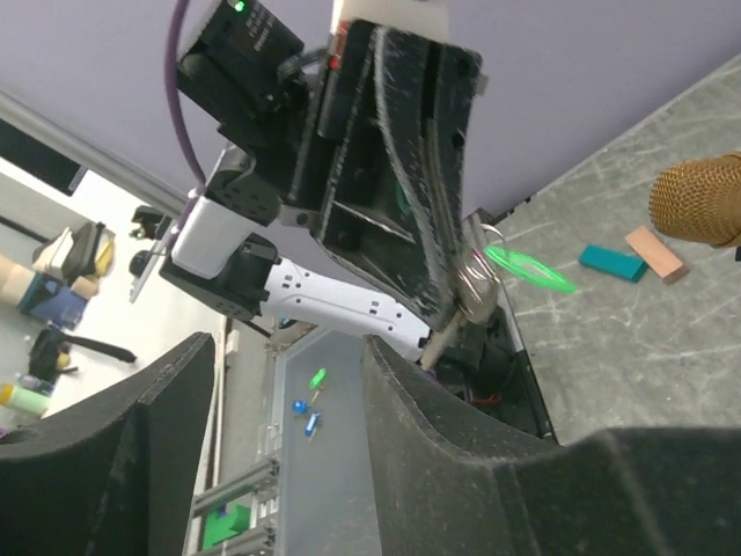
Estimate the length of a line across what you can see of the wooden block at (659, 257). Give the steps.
Real size ≈ 7.4 cm
Edge pixels: (633, 232), (680, 278)
Size in pixels = √((680 − 633)² + (278 − 232)²) = 66 px
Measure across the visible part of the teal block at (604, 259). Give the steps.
Real size ≈ 7.2 cm
Edge pixels: (583, 252), (643, 272)
Size in pixels = √((643 − 583)² + (272 − 252)²) = 63 px
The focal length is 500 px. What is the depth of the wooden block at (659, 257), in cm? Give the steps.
Distance = focal length × real size / size in pixels = 500 × 7.4 / 66 = 56.1 cm
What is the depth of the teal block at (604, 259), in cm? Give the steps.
Distance = focal length × real size / size in pixels = 500 × 7.2 / 63 = 57.1 cm
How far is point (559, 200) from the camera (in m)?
0.71
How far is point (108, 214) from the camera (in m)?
3.27
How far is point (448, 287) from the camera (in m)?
0.18
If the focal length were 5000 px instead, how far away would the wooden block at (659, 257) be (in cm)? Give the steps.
Distance = focal length × real size / size in pixels = 5000 × 7.4 / 66 = 560.6 cm
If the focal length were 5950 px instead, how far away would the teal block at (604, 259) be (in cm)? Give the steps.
Distance = focal length × real size / size in pixels = 5950 × 7.2 / 63 = 680.0 cm
